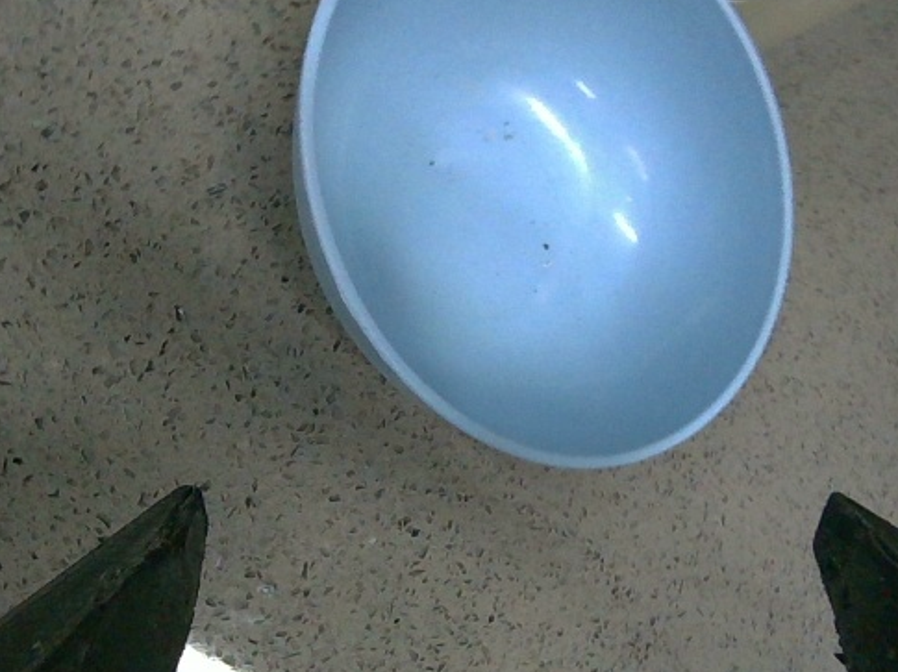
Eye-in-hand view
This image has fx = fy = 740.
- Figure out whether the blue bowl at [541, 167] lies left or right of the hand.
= right
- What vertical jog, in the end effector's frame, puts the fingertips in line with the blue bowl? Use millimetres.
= up 11
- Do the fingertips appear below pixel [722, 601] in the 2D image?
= no
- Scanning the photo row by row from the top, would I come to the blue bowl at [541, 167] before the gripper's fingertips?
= yes
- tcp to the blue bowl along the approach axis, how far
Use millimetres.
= 148
